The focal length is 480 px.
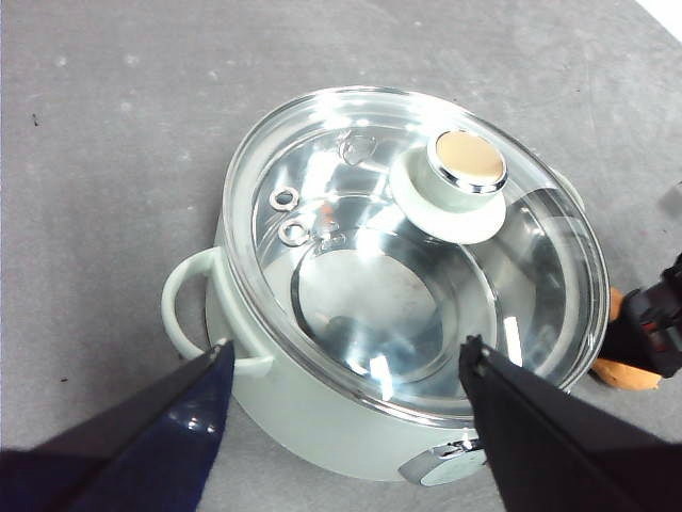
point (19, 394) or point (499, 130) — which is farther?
point (499, 130)

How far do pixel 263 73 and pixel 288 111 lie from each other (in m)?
0.265

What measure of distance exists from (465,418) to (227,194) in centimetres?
16.8

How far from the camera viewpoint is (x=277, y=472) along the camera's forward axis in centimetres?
32.7

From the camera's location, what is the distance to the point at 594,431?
8.3cm

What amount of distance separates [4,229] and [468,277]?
0.363 m

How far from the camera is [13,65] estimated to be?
46.3cm

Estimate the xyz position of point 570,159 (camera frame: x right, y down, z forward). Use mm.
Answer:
(278, -123, 611)

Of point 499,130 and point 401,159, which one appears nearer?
point 401,159

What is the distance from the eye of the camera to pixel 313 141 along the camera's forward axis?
327 millimetres

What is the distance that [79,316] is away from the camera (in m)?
0.349

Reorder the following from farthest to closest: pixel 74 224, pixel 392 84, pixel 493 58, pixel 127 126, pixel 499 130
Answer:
pixel 493 58, pixel 392 84, pixel 127 126, pixel 74 224, pixel 499 130

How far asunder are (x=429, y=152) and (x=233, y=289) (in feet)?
0.403

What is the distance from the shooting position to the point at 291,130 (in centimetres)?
31.0

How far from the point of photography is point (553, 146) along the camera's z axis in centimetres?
61.6

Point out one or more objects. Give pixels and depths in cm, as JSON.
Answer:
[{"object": "lid", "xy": [415, 256], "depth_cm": 41.7}, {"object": "pot", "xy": [320, 426], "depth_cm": 26.1}]

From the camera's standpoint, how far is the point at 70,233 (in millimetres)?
383

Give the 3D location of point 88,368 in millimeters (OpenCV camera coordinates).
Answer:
(-177, 76, 331)
